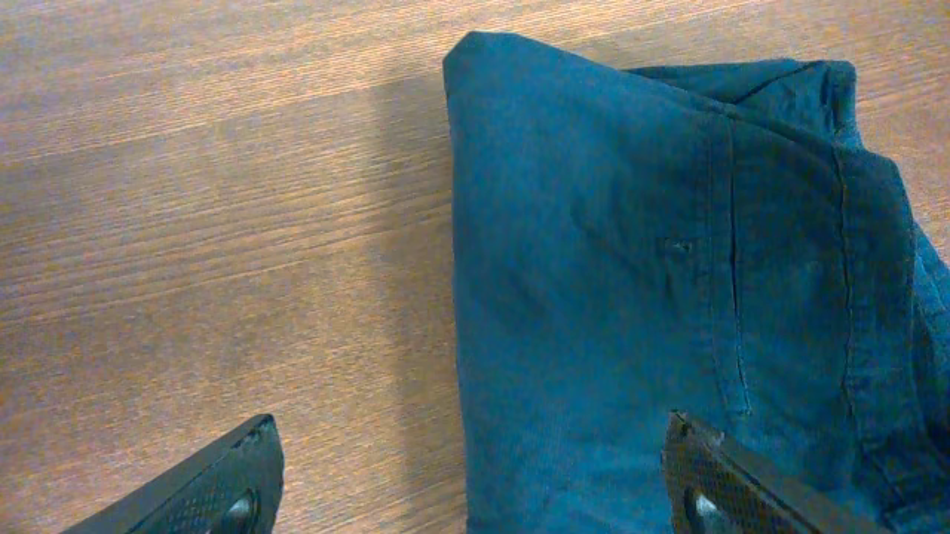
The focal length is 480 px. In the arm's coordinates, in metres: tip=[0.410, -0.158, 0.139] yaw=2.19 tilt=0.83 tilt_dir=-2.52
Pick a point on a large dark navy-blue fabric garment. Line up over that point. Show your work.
Large dark navy-blue fabric garment: at (763, 261)
Spot straight below the gripper: (474, 448)
Error right in the image ≈ 0.147 m
Error up in the image ≈ 0.091 m
Image right, in the arm's axes = (cos(yaw), sin(yaw)) = (cos(2.19), sin(2.19)) = (-0.580, 0.814)
Image up, in the arm's axes = (-sin(yaw), cos(yaw)) = (-0.814, -0.580)
Move = error right * image right + error up * image up = 0.147 * (-0.580, 0.814) + 0.091 * (-0.814, -0.580) = (-0.159, 0.067) m
Goal = tip + move = (0.410, -0.158) + (-0.159, 0.067) = (0.251, -0.091) m
Length of the move = sqrt((-0.159)^2 + 0.067^2) = 0.173 m
Lined up to begin with (within 0.02 m)? 0.173 >= 0.02, so no
